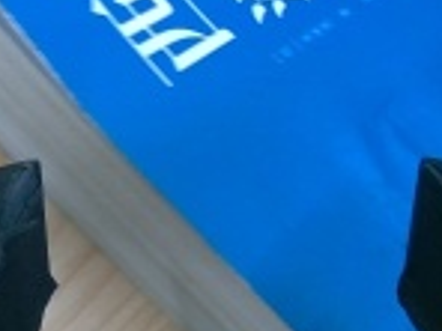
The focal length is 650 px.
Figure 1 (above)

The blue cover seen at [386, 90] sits 0.164 m from the camera.
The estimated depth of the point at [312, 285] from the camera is 0.130 m.
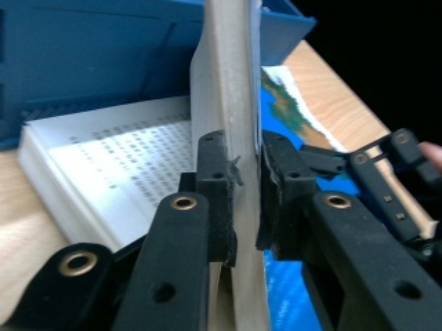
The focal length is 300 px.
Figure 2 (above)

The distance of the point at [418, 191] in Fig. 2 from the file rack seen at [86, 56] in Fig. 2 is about 0.191 m.
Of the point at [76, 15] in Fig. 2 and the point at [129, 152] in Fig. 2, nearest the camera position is the point at [76, 15] in Fig. 2.
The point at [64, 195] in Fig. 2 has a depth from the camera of 0.143 m.
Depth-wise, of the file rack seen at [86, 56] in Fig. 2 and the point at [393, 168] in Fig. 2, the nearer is the file rack seen at [86, 56] in Fig. 2.
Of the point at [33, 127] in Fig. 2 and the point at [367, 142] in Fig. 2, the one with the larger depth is the point at [367, 142] in Fig. 2.
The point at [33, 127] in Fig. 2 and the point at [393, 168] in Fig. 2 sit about 0.194 m from each other.
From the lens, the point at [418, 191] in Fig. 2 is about 0.166 m away.
